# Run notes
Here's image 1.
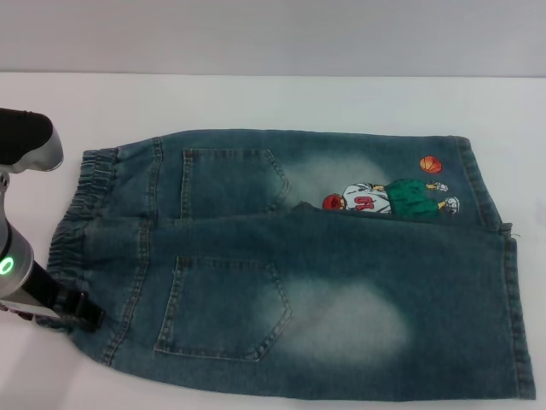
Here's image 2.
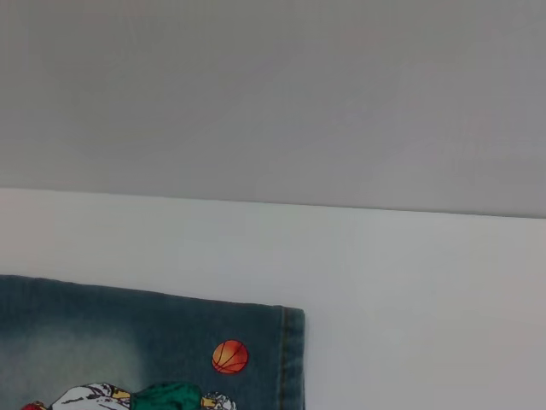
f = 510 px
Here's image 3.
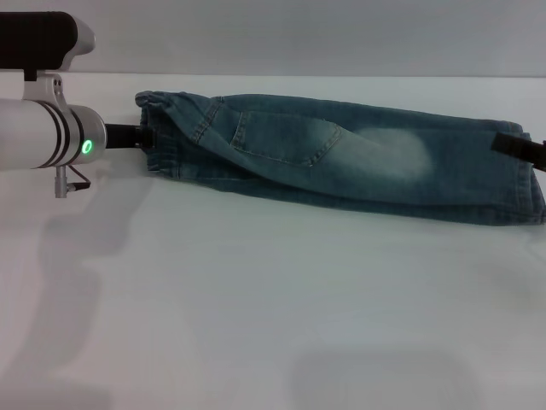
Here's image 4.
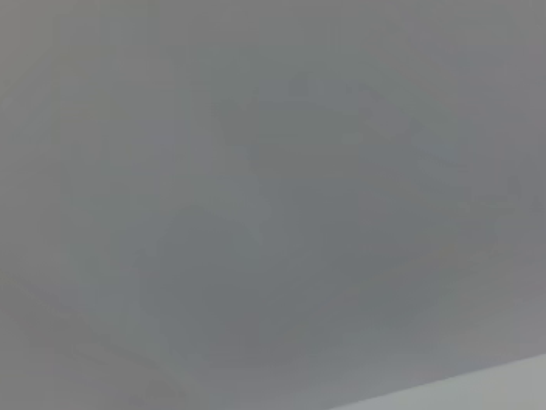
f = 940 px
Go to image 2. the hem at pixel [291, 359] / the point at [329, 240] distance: 5.1 inches.
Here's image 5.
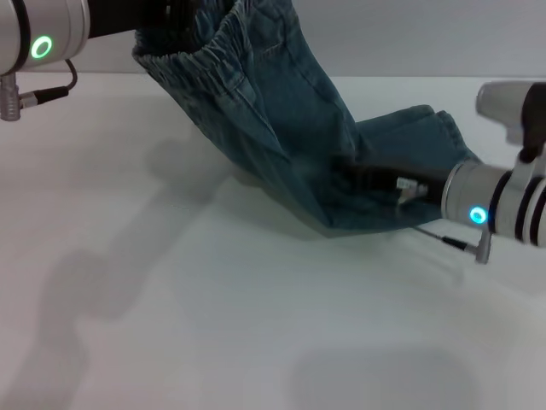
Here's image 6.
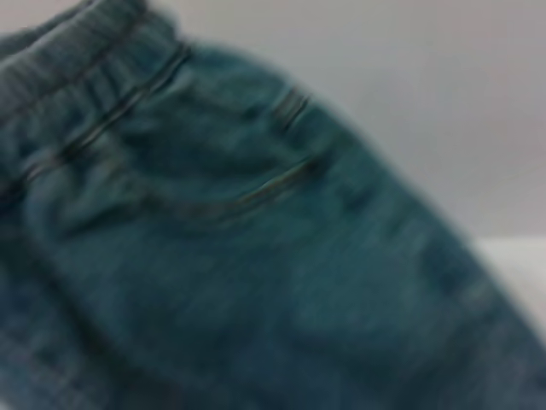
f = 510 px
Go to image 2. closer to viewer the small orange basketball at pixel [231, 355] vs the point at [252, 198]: The small orange basketball at pixel [231, 355].
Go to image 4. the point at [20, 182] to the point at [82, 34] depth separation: 2.8 inches.
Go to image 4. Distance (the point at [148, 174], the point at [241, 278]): 3.1 inches.
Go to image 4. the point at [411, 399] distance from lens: 19.7 inches.
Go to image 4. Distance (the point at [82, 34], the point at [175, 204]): 3.9 inches.
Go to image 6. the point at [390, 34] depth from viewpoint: 12.1 inches.
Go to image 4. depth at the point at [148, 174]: 18.3 inches.
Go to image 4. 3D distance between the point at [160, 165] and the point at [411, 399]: 7.2 inches.
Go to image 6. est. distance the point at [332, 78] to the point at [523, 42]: 4.6 inches.
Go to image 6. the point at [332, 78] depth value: 13.6 inches.
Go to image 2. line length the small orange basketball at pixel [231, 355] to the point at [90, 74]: 9.9 inches.
